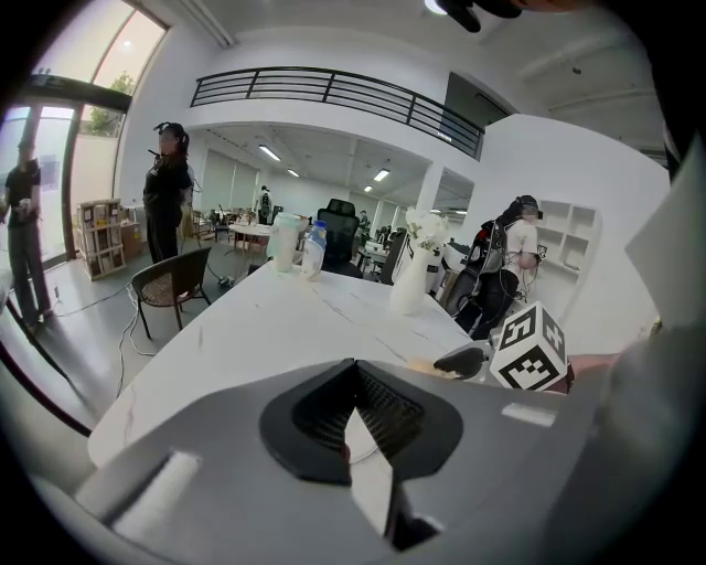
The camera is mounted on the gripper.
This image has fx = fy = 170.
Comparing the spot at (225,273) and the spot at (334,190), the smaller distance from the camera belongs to the spot at (225,273).
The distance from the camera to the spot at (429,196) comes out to 2676 mm.
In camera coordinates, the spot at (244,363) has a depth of 210 mm.
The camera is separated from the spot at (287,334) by 295 mm.
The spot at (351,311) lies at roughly 434 mm from the camera.
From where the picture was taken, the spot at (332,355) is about 277 mm away.
